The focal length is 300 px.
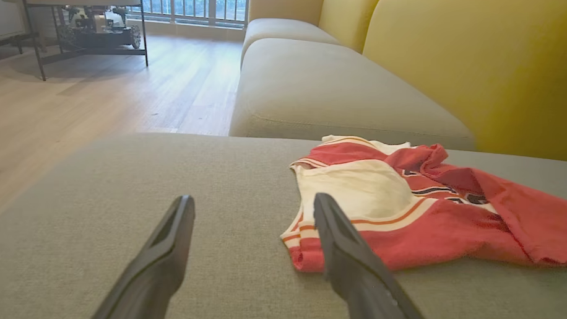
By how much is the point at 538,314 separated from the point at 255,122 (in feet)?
1.780

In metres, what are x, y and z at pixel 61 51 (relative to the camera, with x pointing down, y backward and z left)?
(-0.865, -2.239, 1.747)

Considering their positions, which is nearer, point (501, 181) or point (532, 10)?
point (501, 181)

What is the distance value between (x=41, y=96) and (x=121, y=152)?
1.528 m

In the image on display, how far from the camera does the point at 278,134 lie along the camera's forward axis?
66.1 centimetres

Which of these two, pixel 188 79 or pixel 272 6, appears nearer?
pixel 188 79

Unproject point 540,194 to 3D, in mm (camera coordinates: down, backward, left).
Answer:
(38, -339, -272)

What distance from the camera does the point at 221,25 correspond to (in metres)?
3.698

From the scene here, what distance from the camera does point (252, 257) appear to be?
0.814ft

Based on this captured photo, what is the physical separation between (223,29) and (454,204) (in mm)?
3784

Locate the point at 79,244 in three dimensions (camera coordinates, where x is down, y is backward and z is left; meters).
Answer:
(0.073, -0.240, 0.176)

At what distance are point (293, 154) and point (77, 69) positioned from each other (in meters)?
2.172

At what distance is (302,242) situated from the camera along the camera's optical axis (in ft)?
0.811

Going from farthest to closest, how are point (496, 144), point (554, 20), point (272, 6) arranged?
1. point (272, 6)
2. point (496, 144)
3. point (554, 20)

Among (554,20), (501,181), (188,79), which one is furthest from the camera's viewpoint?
(188,79)

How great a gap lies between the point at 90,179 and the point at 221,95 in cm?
153.0

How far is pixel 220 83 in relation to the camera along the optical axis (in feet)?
6.647

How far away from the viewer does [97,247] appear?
0.785ft

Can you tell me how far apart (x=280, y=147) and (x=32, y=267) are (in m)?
0.323

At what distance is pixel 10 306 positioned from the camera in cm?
18.5

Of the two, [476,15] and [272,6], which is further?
[272,6]

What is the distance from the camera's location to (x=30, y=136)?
43.68 inches

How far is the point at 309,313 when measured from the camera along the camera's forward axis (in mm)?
213
